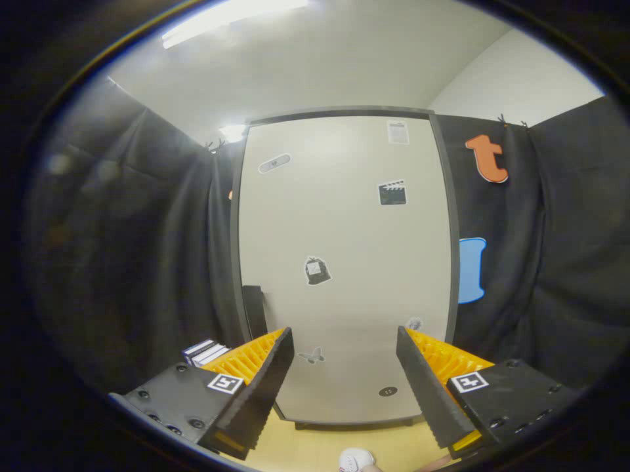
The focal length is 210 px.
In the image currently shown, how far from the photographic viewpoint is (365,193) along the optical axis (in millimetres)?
325

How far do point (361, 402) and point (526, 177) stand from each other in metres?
1.186

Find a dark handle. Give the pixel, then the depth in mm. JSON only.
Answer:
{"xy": [254, 308], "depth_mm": 313}

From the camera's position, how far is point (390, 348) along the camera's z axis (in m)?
0.306

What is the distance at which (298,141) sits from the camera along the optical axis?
353mm

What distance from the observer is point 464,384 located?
4.9 cm

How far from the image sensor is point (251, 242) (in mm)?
353

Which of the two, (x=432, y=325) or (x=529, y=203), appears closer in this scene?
(x=432, y=325)

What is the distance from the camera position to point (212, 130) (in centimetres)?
208.5

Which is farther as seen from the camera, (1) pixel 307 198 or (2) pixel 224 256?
(2) pixel 224 256

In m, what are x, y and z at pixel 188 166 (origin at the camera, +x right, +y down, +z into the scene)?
(-0.688, -0.422, 0.943)

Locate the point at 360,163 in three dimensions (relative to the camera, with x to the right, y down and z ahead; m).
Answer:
(0.071, -0.138, 0.330)

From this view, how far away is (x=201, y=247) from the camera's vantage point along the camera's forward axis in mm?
1025

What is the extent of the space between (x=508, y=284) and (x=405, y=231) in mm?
812

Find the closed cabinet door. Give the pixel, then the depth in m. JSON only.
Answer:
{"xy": [346, 262], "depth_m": 0.324}

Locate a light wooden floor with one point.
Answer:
[320, 449]

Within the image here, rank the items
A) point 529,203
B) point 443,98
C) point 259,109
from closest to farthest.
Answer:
point 529,203 → point 443,98 → point 259,109

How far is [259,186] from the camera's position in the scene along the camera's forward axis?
1.174ft

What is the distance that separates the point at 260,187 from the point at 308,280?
197 mm

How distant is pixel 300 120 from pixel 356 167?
0.537 feet
